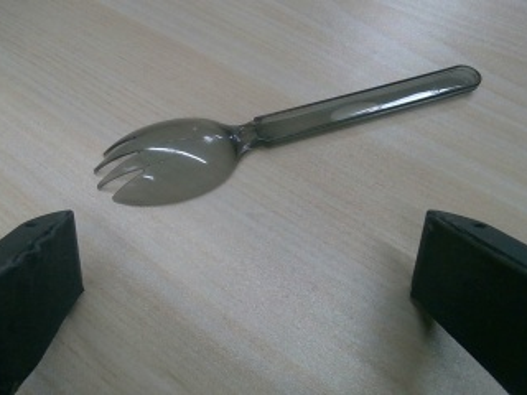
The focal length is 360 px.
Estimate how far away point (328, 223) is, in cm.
11.0
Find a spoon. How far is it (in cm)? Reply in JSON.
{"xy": [185, 152], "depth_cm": 12.0}
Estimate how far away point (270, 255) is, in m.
0.105
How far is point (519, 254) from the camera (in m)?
0.062
